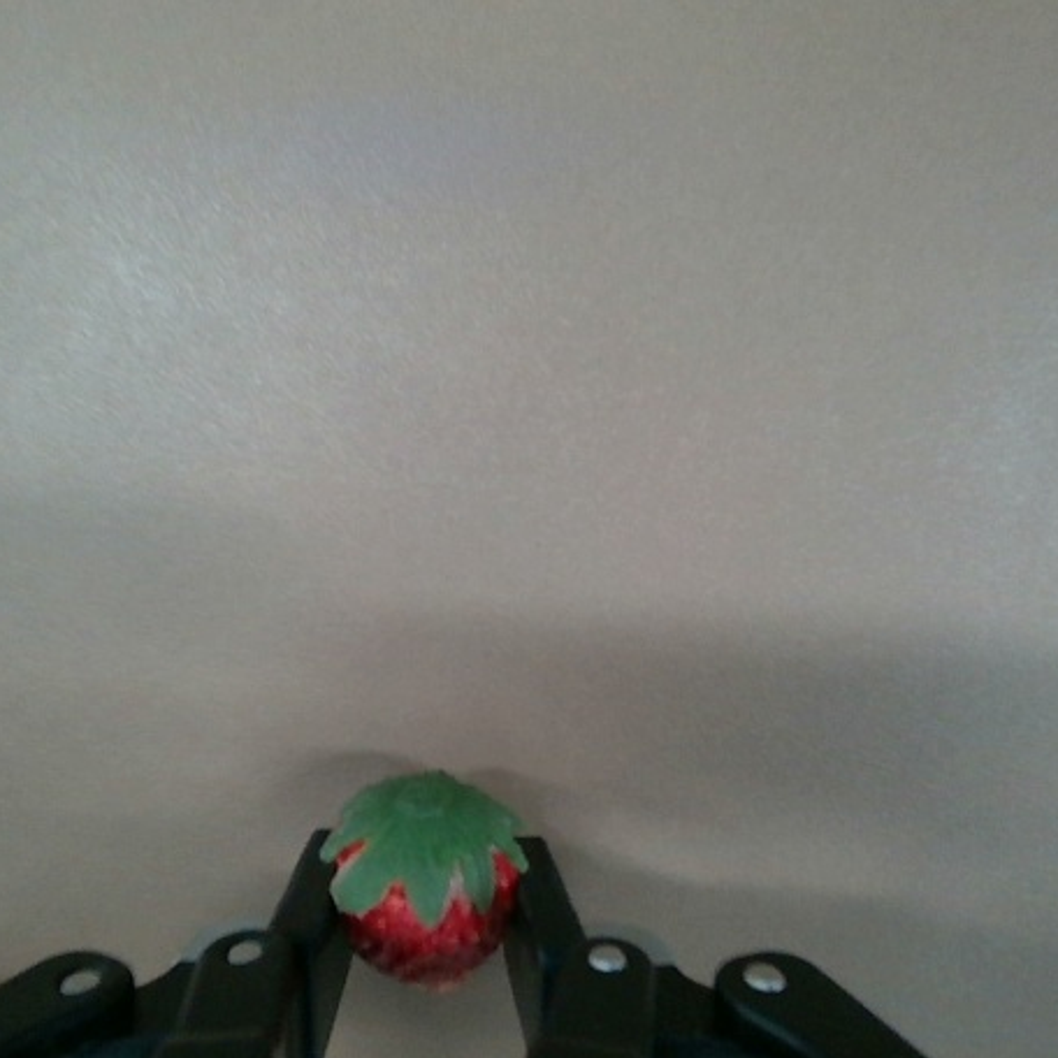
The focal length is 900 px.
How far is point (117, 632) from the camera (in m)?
0.165
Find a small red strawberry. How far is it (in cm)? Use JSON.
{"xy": [423, 892], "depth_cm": 13.3}
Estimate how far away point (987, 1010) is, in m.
0.163
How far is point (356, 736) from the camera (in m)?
0.165
